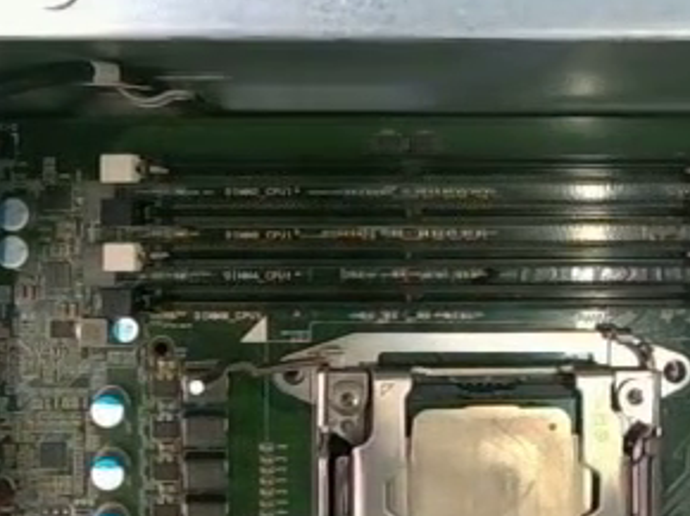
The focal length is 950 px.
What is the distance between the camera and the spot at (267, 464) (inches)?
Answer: 9.2 in.
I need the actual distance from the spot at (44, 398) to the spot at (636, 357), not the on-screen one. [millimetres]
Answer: 144 mm.
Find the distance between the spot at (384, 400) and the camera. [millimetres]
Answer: 228 mm.
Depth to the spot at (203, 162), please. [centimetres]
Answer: 22.6 cm.
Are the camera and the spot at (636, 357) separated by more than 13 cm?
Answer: Yes.
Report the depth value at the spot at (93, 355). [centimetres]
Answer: 22.6 cm.
